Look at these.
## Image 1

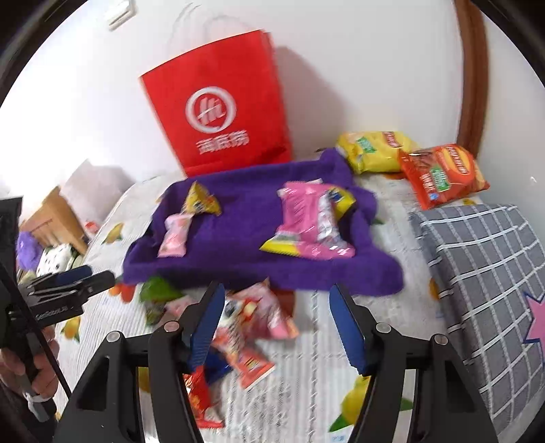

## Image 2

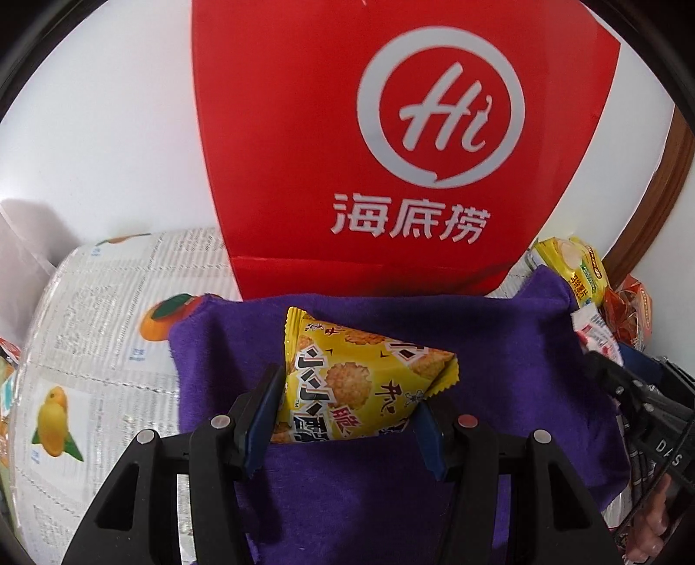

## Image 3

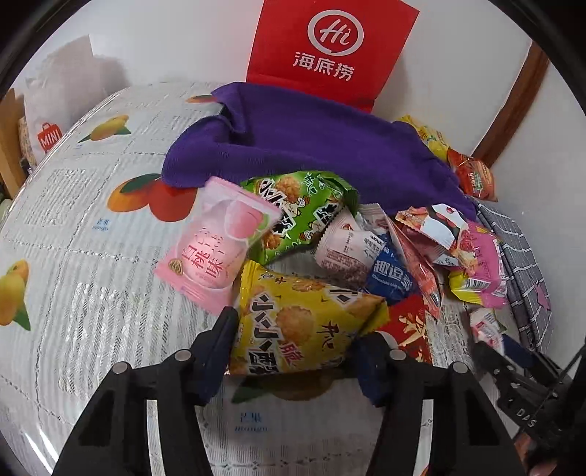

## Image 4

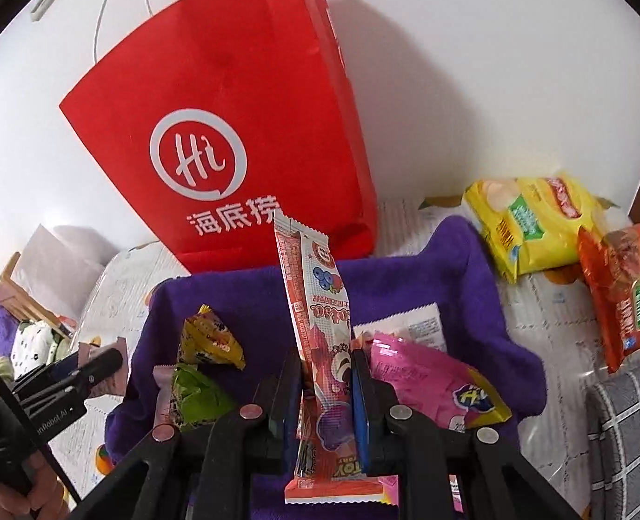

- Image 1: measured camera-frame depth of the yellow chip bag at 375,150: 0.321 metres
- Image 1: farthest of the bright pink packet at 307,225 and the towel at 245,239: the towel
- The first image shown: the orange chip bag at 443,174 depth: 0.251 metres
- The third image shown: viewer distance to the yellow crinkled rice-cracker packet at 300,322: 0.092 metres
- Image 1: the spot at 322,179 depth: 0.336 metres
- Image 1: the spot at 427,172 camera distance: 0.259 metres
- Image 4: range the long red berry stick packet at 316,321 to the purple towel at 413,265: 0.147 metres
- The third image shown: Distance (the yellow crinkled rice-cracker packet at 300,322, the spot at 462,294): 0.157 metres
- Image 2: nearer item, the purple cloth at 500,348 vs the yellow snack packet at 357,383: the yellow snack packet
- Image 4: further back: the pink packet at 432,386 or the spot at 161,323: the spot at 161,323
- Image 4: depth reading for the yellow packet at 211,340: 0.226 metres
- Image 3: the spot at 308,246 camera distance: 0.166 metres
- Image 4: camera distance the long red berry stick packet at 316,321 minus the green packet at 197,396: -0.072 metres
